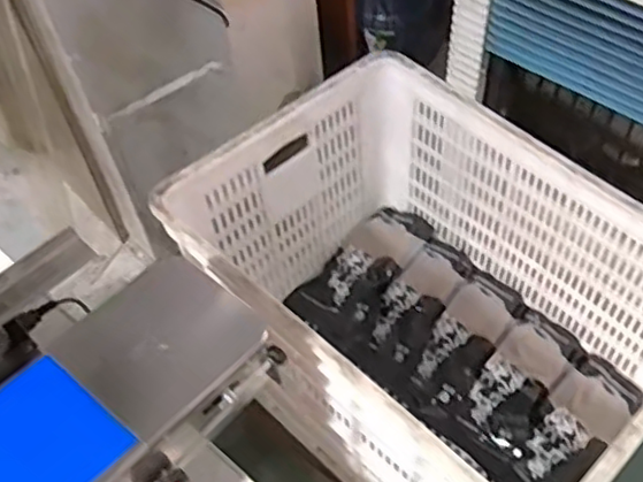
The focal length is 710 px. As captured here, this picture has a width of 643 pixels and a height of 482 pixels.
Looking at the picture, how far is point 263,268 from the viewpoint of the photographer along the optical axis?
1.147 meters

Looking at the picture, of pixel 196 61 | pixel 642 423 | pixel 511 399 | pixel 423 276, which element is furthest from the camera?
pixel 196 61

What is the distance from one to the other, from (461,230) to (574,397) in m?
0.336

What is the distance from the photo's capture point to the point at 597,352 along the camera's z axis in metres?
1.051

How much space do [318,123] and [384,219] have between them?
271 millimetres

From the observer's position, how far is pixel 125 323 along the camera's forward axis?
709 millimetres

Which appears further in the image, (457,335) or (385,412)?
(457,335)

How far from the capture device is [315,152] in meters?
1.073

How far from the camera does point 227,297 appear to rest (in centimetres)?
70.6

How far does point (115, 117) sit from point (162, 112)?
0.129 m

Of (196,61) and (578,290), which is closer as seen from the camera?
(578,290)

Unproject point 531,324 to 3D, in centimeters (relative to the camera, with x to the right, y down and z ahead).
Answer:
(33.5, 13.3, 109.5)

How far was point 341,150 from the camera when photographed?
1112 mm

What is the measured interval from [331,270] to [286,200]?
6.71 inches

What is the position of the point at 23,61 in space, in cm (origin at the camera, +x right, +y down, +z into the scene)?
(-68.7, -41.5, 185.0)

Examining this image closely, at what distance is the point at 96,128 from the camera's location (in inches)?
61.55

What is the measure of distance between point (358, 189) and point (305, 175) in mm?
146

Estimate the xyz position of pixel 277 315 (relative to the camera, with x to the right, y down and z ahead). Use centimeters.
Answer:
(-4.5, 8.3, 79.1)

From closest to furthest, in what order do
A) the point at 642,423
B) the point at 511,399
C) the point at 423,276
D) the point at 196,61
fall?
the point at 642,423 → the point at 511,399 → the point at 423,276 → the point at 196,61

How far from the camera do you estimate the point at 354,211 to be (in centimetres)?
123.6

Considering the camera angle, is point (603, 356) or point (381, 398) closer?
point (381, 398)

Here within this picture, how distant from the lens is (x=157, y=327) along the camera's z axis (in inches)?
27.59

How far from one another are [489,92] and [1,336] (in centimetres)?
109.5
